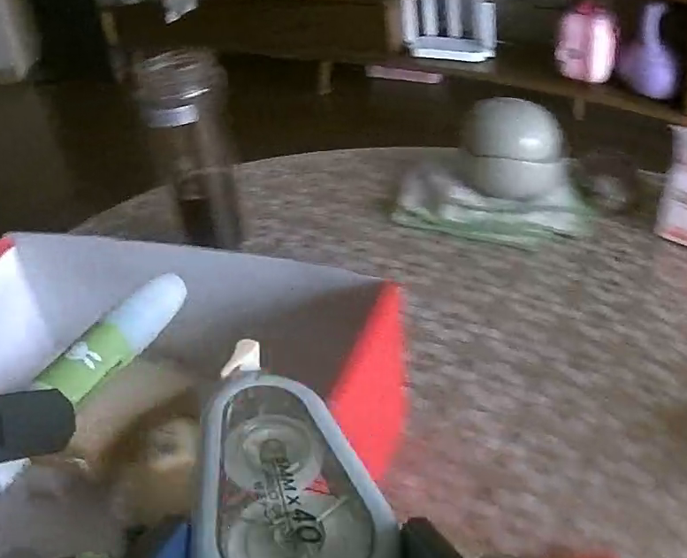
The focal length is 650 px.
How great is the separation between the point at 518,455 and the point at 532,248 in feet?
0.695

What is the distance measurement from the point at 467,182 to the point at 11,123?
2414 mm

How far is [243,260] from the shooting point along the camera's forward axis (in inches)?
14.10

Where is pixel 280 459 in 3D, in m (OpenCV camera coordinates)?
(-0.014, 0.042, 0.149)

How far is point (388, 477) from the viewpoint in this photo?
1.186ft

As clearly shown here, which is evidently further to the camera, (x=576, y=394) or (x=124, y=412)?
(x=576, y=394)

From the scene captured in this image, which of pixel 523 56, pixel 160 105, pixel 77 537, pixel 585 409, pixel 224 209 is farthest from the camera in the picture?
pixel 523 56

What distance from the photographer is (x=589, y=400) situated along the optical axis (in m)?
0.396

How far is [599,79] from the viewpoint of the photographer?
160.1 centimetres

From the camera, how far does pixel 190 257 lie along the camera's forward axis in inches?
14.62

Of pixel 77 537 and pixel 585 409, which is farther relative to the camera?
pixel 585 409

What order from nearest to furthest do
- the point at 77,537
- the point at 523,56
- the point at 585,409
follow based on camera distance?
the point at 77,537 → the point at 585,409 → the point at 523,56

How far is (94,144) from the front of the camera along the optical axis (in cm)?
209.7

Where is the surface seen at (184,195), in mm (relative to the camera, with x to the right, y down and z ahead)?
(-122, -66, 502)

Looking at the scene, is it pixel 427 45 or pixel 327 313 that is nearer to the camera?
pixel 327 313

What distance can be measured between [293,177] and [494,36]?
1.403 m

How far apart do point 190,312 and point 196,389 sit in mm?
49

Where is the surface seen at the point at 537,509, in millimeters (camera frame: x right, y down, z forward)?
(108, 123, 335)

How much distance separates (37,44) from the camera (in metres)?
2.688

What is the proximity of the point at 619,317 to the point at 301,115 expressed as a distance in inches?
64.22

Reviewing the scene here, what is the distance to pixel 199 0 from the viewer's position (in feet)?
6.790

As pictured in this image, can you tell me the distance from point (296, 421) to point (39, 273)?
338 mm

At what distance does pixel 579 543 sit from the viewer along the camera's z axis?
0.316m
